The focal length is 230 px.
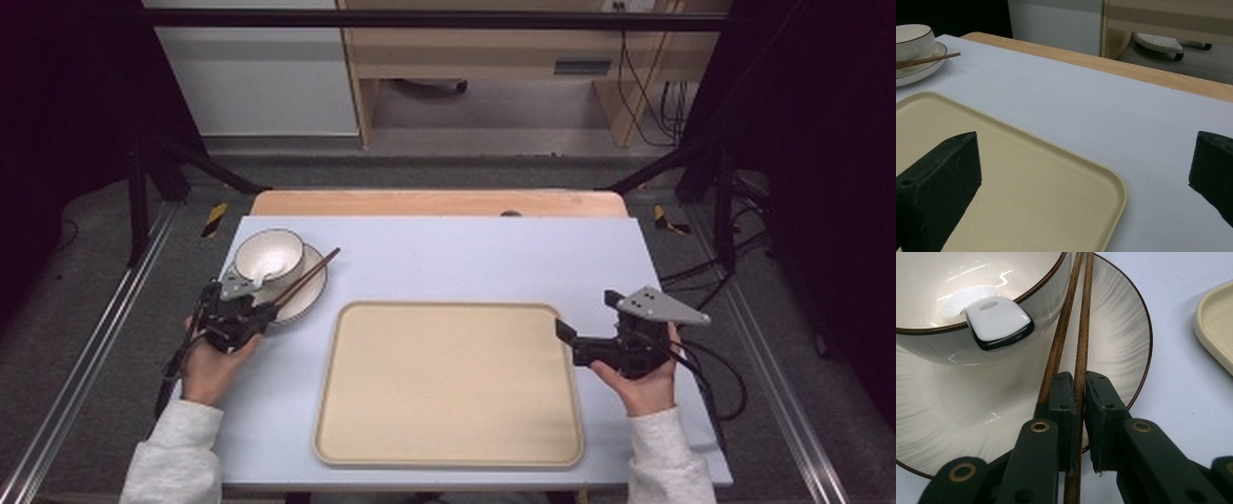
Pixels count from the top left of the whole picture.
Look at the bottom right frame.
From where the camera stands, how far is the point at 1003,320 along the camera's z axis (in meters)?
0.068

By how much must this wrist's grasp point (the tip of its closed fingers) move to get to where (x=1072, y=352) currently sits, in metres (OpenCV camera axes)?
(0.001, -0.025, 0.045)

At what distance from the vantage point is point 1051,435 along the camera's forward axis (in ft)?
0.218

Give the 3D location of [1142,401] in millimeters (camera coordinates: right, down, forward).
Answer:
(48, 15, 146)

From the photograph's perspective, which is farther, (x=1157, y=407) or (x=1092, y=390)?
(x=1157, y=407)

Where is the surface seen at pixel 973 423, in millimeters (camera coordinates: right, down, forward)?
(-56, 28, 138)

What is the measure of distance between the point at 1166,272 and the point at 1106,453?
0.183 metres

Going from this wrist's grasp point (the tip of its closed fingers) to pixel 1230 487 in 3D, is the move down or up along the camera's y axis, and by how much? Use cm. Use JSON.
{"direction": "down", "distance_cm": 1.7}

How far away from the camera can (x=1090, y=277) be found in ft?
0.538

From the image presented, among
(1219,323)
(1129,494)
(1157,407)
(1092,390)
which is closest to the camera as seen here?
(1129,494)

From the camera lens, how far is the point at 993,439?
13.1cm

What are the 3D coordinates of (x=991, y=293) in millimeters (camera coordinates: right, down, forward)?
(-51, -60, 158)

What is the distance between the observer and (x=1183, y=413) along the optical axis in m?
0.141

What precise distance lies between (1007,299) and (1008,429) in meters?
0.083

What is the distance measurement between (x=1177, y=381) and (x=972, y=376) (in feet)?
0.447

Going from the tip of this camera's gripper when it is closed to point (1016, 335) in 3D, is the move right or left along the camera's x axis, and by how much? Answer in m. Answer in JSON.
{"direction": "left", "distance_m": 0.018}

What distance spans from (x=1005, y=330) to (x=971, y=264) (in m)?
0.122

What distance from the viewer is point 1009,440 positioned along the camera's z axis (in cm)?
13.0

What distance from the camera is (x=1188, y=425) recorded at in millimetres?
137

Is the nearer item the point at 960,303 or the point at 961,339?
the point at 961,339

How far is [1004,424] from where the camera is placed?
137 mm

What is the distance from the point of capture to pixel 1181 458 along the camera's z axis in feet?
0.188

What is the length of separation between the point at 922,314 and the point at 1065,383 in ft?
0.354

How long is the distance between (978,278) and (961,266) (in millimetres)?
13

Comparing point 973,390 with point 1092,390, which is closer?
point 1092,390

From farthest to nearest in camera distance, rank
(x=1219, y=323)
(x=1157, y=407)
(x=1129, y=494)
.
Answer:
(x=1219, y=323)
(x=1157, y=407)
(x=1129, y=494)

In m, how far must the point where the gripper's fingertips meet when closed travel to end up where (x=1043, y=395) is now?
0.022
